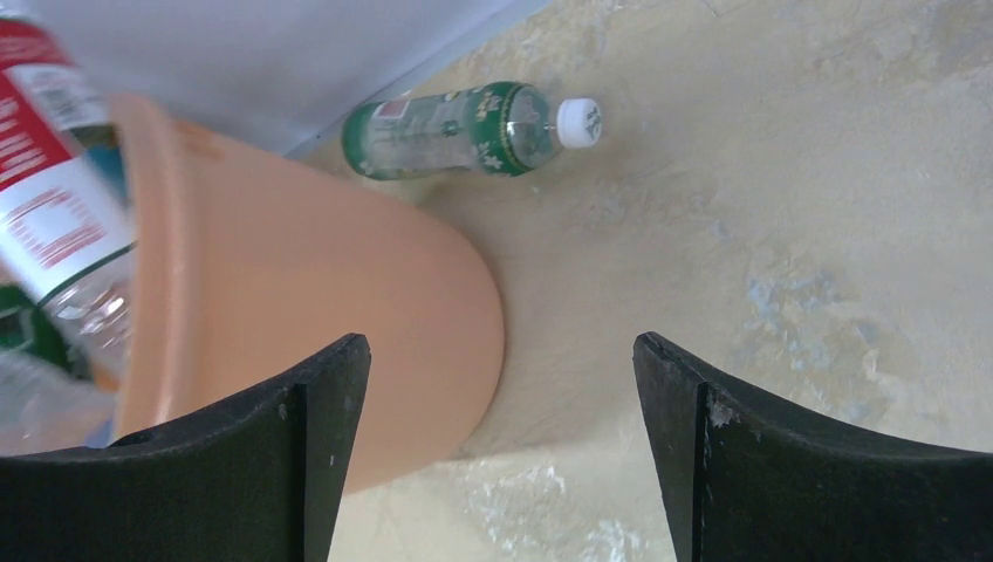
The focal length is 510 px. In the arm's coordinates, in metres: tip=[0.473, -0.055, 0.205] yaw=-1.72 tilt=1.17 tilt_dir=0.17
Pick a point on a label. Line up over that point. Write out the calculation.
Label: pixel (67, 233)
Spot straight below the gripper: (696, 358)
Gap right in the picture ≈ -0.137 m
Gap up in the picture ≈ 0.040 m
Picture right, in the arm's axes = (cos(yaw), sin(yaw)) = (cos(-1.72), sin(-1.72)) = (-0.149, -0.989)
Picture up, in the arm's axes = (-sin(yaw), cos(yaw)) = (0.989, -0.149)
Move = gap right · picture right + gap up · picture up = -0.137 · (-0.149, -0.989) + 0.040 · (0.989, -0.149) = (0.060, 0.130) m
Target = tip + move = (0.473, -0.055) + (0.060, 0.130) = (0.533, 0.075) m
Length of the move = √(0.060² + 0.130²) = 0.143 m
Lined up already (within 0.02 m)? 0.143 ≥ 0.02, so no
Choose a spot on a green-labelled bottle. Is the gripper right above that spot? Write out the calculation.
Green-labelled bottle: pixel (491, 129)
Spot straight below the gripper: (696, 358)
Gap right in the picture ≈ -0.100 m
Gap up in the picture ≈ 0.148 m
Picture right, in the arm's axes = (cos(yaw), sin(yaw)) = (cos(-1.72), sin(-1.72)) = (-0.149, -0.989)
Picture up, in the arm's axes = (-sin(yaw), cos(yaw)) = (0.989, -0.149)
Move = gap right · picture right + gap up · picture up = -0.100 · (-0.149, -0.989) + 0.148 · (0.989, -0.149) = (0.161, 0.077) m
Target = tip + move = (0.473, -0.055) + (0.161, 0.077) = (0.634, 0.022) m
Length of the move = √(0.161² + 0.077²) = 0.178 m
Lined up (within 0.02 m)? 0.178 ≥ 0.02, so no
